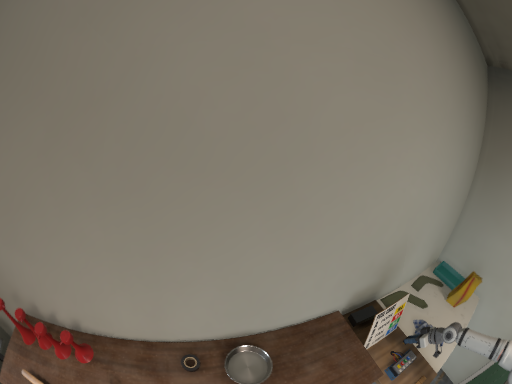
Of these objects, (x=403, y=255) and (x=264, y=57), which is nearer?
(x=264, y=57)

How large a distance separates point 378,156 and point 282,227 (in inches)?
11.92

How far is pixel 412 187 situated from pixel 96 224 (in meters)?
0.90

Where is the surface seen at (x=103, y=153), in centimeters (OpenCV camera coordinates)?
(-25.6, -6.5, 25.6)

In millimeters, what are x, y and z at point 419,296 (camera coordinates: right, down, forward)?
(1064, 680, 834)

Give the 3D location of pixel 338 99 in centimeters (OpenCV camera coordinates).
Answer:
(16.4, -18.3, 33.6)

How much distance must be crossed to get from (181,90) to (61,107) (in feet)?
0.75

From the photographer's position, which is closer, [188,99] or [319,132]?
[188,99]

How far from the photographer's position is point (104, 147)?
253 mm

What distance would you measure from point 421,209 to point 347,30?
0.74 metres

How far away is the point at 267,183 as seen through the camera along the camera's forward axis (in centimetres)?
36.7

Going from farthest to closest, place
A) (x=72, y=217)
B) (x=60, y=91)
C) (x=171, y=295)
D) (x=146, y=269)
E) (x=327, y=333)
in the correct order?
1. (x=327, y=333)
2. (x=171, y=295)
3. (x=146, y=269)
4. (x=72, y=217)
5. (x=60, y=91)

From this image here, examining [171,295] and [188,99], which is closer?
[188,99]

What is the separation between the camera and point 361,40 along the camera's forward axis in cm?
29.2

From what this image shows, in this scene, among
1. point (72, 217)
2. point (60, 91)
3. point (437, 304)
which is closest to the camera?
point (60, 91)

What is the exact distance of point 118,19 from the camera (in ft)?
0.56

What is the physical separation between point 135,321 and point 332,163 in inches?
27.60

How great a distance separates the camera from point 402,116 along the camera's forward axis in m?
0.40

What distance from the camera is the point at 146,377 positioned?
344mm

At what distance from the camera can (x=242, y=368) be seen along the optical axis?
447 millimetres

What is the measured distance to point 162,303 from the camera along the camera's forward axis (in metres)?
0.42

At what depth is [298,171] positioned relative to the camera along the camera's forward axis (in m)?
0.38

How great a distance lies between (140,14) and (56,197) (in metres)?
0.37
